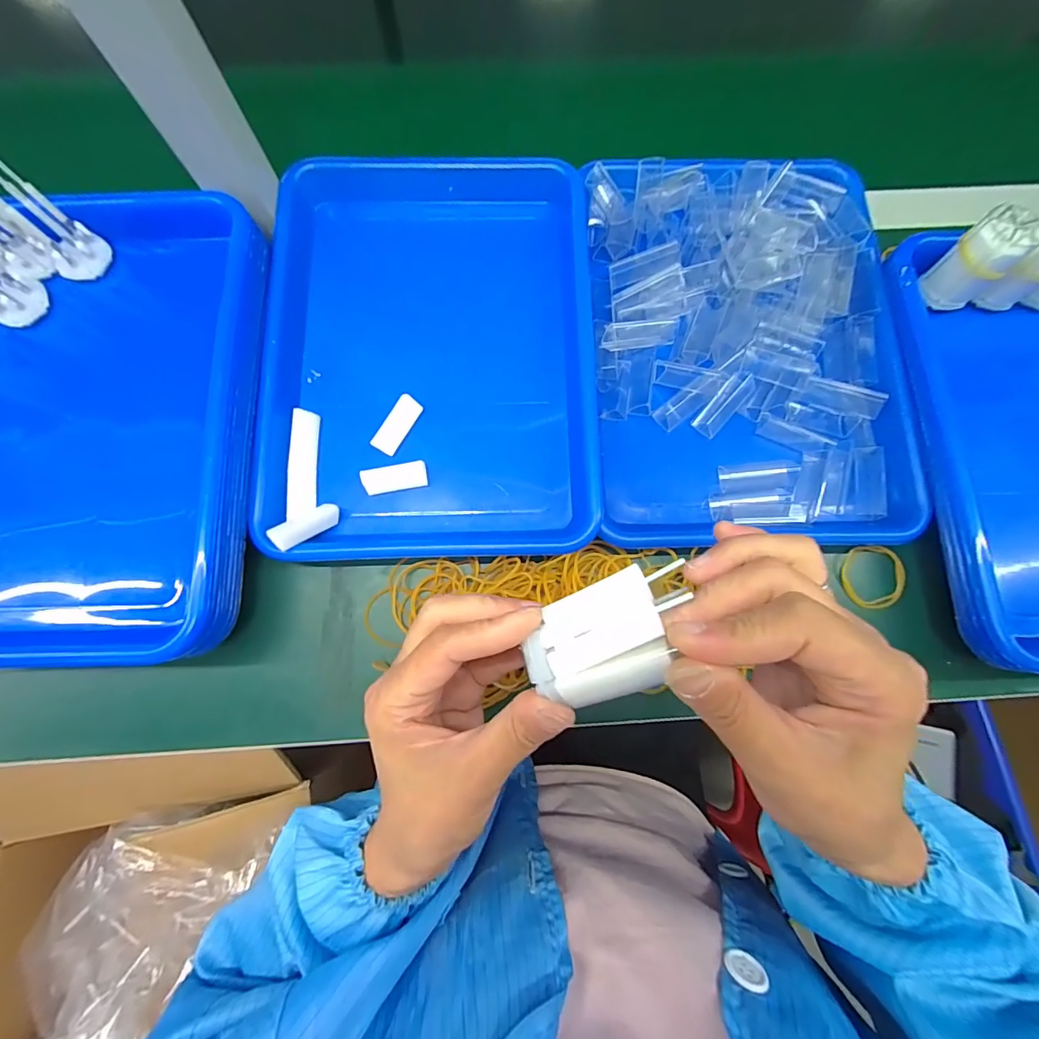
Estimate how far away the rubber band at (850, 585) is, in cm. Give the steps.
Endpoints: (838, 578), (907, 578)
True size ≈ 5.1 cm
Apparent size = 907 − 838 = 69 px
Focal length ≈ 450 px
Distance from the camera = focal length × true size / apparent size = 450 × 5.1 / 69 = 33.3 cm
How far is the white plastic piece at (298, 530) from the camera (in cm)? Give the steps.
Endpoints: (272, 543), (339, 509)
True size ≈ 5.3 cm
Apparent size = √((339 − 272)² + (543 − 509)²) = 75 px
Distance from the camera = focal length × true size / apparent size = 450 × 5.3 / 75 = 31.8 cm
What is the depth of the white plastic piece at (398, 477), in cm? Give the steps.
Endpoints: (361, 484), (427, 472)
True size ≈ 4.9 cm
Apparent size = √((427 − 361)² + (484 − 472)²) = 67 px
Distance from the camera = focal length × true size / apparent size = 450 × 4.9 / 67 = 32.9 cm
